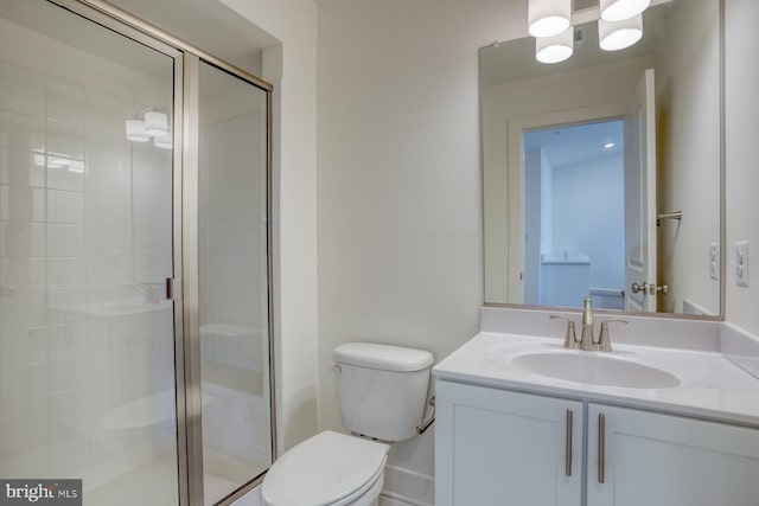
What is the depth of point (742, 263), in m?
1.05
